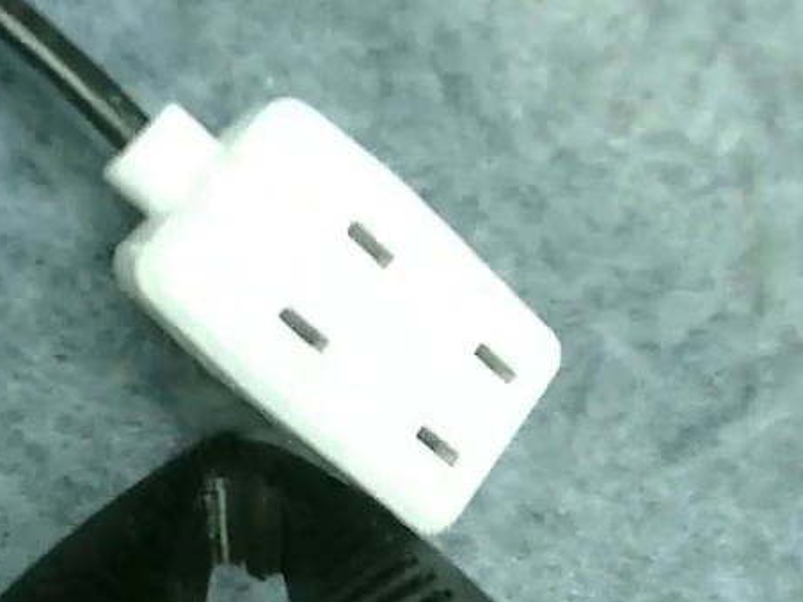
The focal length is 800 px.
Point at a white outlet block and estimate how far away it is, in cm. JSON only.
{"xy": [336, 318], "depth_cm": 8.4}
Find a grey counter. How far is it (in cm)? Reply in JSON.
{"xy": [683, 32], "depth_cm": 9.8}
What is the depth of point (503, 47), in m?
0.10
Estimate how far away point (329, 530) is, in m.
0.10
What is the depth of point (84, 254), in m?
0.11
